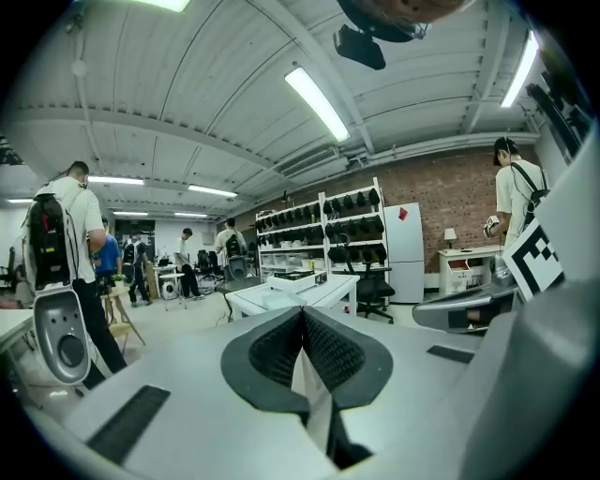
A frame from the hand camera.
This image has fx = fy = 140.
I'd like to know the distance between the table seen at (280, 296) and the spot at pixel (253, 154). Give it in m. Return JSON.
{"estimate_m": 2.78}

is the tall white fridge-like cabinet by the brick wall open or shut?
it looks shut.

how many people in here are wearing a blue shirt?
there's one person in a blue shirt.

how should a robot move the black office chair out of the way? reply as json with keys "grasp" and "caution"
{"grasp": "hold the backrest and push it slowly so it rolls on its base", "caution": "don't bump the shelves or the white table next to it"}

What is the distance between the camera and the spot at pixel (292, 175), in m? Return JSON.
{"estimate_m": 3.01}

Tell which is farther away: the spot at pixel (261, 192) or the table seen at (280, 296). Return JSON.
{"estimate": "spot at pixel (261, 192)"}

